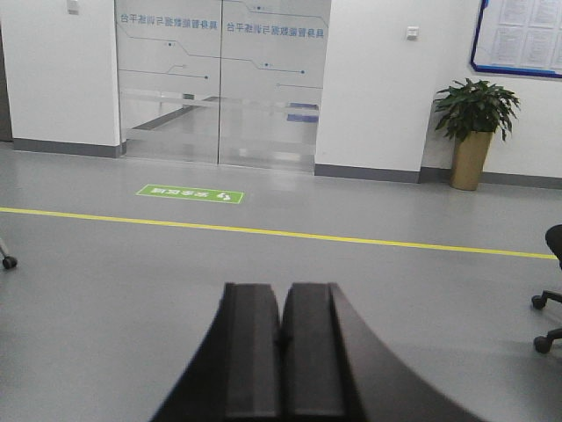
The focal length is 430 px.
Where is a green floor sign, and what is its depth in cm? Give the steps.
Location: (190, 194)
Edge pixels: (140, 189), (242, 198)
Size in pixels = √((242 - 140)² + (198 - 189)²) = 102 px
Real size ≈ 74.6 cm
Depth = focal length · real size / size in pixels = 430 · 74.6 / 102 = 314.5 cm
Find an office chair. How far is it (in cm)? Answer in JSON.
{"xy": [537, 301], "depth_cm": 196.8}
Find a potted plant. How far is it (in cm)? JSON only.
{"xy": [474, 123], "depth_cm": 359.0}
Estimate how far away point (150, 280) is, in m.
1.969
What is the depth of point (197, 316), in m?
1.731
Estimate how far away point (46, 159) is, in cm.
379.1
